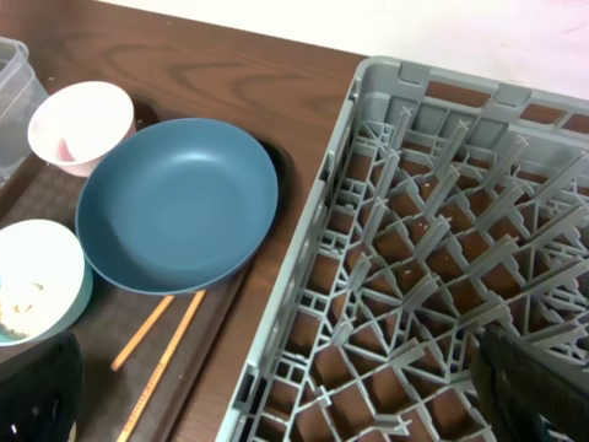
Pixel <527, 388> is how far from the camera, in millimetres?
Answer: 80 mm.
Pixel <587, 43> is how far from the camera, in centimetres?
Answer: 44.5 cm.
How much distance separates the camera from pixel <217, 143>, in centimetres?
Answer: 44.3 cm.
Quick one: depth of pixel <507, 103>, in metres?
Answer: 0.404 m.
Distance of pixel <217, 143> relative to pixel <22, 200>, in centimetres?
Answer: 23.8 cm.
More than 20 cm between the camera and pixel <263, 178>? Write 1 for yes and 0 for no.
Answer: 1
